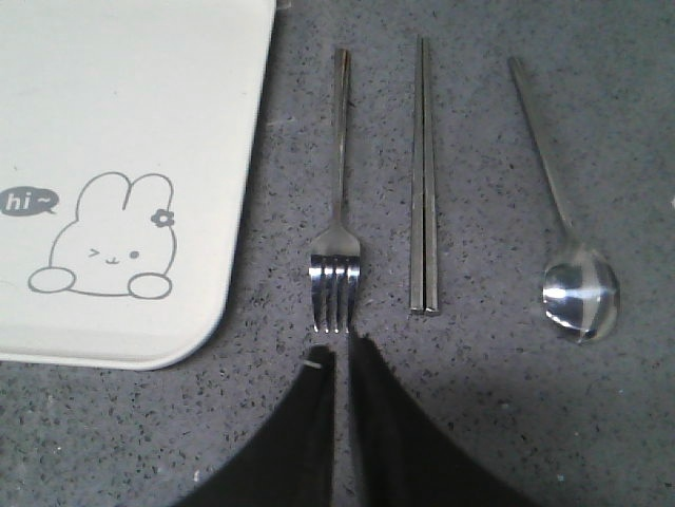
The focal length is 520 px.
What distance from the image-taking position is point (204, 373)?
23.2 centimetres

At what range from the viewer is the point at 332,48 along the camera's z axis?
1.085ft

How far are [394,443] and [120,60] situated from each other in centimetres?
31.2

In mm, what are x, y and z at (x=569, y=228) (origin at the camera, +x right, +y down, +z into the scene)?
(119, -6, 265)

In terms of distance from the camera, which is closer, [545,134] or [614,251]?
[614,251]

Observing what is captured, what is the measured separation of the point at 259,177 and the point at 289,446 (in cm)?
21.9

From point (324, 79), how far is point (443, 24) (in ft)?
0.30

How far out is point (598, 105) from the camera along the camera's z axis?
312mm

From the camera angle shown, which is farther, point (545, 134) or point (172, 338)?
point (545, 134)

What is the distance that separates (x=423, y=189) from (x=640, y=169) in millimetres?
123

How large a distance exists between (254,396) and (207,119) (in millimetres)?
159

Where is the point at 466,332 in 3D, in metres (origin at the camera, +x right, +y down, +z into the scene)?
(0.062, 0.042, 0.244)

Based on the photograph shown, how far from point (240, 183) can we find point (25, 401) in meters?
0.14

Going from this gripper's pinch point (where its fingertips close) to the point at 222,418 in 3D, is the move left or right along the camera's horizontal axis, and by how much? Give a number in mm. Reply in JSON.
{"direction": "left", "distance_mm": 51}

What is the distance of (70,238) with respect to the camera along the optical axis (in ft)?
0.85

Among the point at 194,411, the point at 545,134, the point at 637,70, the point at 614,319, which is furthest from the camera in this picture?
the point at 637,70

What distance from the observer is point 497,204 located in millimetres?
278

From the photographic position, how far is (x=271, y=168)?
28.5 cm

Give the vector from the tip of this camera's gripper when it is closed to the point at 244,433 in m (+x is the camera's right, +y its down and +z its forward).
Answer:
(-0.041, 0.049, 0.104)

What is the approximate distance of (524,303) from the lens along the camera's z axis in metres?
0.25

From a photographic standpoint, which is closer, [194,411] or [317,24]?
[194,411]

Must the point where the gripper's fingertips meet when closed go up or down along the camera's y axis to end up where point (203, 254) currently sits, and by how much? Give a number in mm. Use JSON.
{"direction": "up", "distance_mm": 26}

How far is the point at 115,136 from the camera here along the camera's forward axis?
0.29 metres

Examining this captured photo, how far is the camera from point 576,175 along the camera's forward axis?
0.29 metres

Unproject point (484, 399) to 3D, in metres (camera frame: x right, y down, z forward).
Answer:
(0.066, 0.069, 0.229)

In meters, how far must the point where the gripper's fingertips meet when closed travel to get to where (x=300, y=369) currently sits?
0.12

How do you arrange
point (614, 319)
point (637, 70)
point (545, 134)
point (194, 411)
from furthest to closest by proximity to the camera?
point (637, 70)
point (545, 134)
point (614, 319)
point (194, 411)
